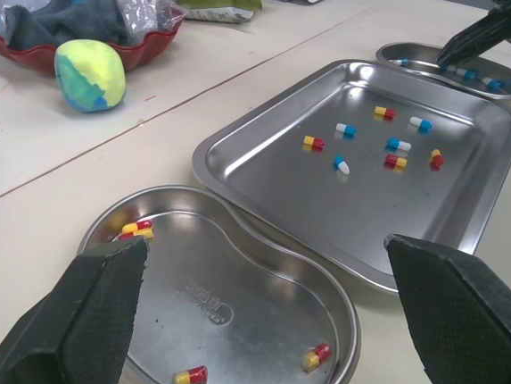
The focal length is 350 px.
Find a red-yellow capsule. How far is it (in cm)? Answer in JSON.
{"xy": [192, 379], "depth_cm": 17.4}
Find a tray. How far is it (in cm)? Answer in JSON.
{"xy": [234, 304], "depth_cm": 21.1}
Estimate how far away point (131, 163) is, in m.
0.299
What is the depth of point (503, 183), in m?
0.268
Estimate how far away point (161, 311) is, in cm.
20.6
